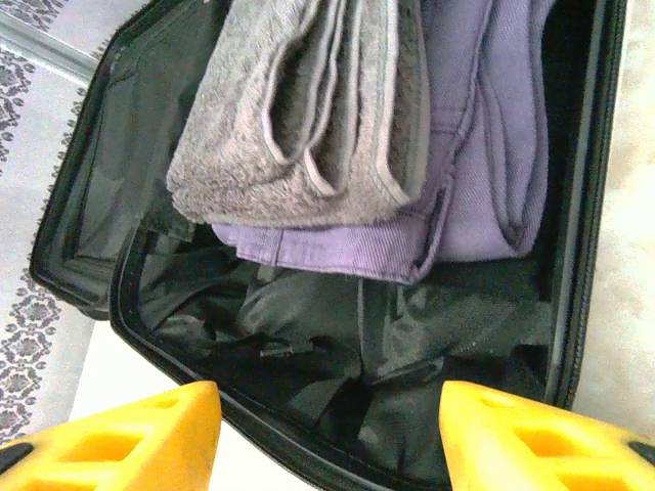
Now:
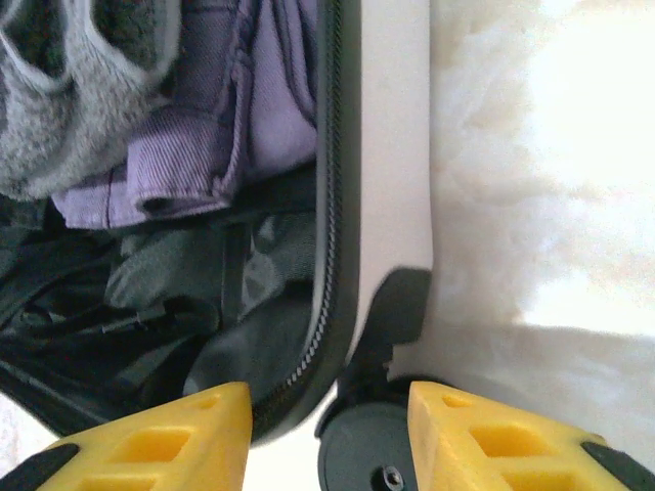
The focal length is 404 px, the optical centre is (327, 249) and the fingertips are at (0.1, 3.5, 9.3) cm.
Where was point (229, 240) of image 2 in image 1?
[367, 292]
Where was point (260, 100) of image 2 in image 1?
[459, 207]
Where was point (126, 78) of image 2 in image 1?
[392, 198]
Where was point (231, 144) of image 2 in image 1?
[431, 240]
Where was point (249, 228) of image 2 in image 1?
[397, 291]
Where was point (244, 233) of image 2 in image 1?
[387, 292]
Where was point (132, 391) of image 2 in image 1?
[312, 423]
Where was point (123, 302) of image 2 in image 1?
[257, 321]
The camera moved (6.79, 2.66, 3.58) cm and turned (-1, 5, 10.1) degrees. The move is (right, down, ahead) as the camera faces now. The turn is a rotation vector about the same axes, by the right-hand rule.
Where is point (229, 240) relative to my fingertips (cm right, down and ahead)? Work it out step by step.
In image 1: (367, 292)
Lens distortion: small
With the camera's turn undone = (367, 292) rotated by (1, -5, -10.1) degrees = (338, 280)
Parallax in x = 338 - 229 = 109 px
Pixels from centre = 338 - 327 = 11 px
Depth = (focal length * move right - pixels from centre * move ahead) / parallax = (404 * 6.79 - 11 * 3.58) / 109 = (2743.16 - 39.38) / 109 = 2703.78 / 109 = 24.8 cm
Right of the camera = (x - centre x) * depth / focal length = (229 - 327) * 24.8 / 404 = -6.0 cm
Down from the camera = (y - centre y) * depth / focal length = (240 - 249) * 24.8 / 404 = -0.6 cm
Offset = (right, down, depth) - fingertips = (-6.0, -0.6, 24.8) - (0.1, 3.5, 9.3) = (-6.1, -4.1, 15.5) cm
Between the fingers? no
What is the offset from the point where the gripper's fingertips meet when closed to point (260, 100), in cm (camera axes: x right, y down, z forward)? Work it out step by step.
In image 1: (459, 207)
Lens distortion: small
With the camera's turn undone = (459, 207) rotated by (1, -5, -10.1) degrees = (412, 182)
Parallax in x = 412 - 260 = 152 px
Pixels from centre = 412 - 327 = 85 px
Depth = (focal length * move right - pixels from centre * move ahead) / parallax = (404 * 6.79 - 85 * 3.58) / 152 = (2743.16 - 304.3) / 152 = 2438.86 / 152 = 16.0 cm
Right of the camera = (x - centre x) * depth / focal length = (260 - 327) * 16.0 / 404 = -2.7 cm
Down from the camera = (y - centre y) * depth / focal length = (100 - 249) * 16.0 / 404 = -5.9 cm
Offset = (right, down, depth) - fingertips = (-2.7, -5.9, 16.0) - (0.1, 3.5, 9.3) = (-2.8, -9.4, 6.7) cm
Between the fingers? no
